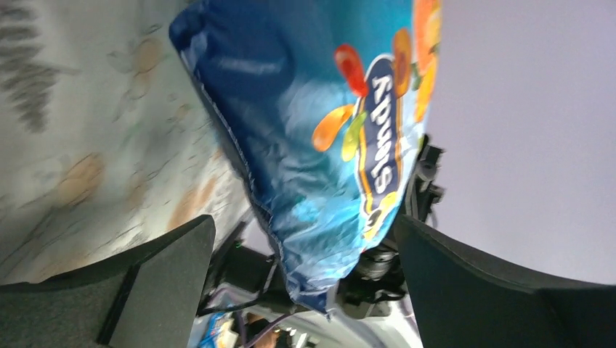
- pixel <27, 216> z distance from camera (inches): 3.0
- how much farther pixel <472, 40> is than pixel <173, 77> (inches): 23.1
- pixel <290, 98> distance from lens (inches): 3.7
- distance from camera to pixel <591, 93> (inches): 28.3
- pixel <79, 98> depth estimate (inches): 3.1
